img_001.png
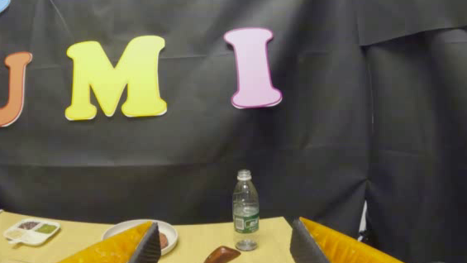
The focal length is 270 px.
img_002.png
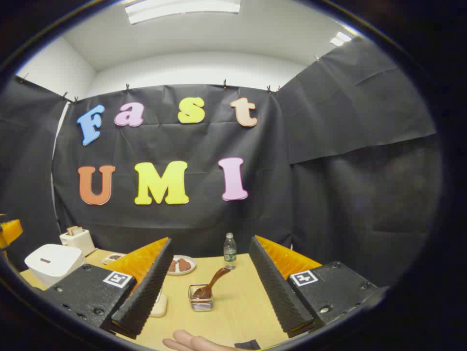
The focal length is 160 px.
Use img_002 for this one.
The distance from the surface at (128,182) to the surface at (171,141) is 43 cm.
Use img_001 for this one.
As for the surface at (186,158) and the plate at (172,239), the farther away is the surface at (186,158).
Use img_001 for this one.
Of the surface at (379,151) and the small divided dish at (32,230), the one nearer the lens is the small divided dish at (32,230).
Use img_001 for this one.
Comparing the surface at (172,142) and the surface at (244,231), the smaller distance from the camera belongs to the surface at (244,231).
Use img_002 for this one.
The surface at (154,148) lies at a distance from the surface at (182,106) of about 45 cm.
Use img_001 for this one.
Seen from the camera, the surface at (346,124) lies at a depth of 90 cm.
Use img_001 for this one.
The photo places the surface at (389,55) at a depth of 78 cm.
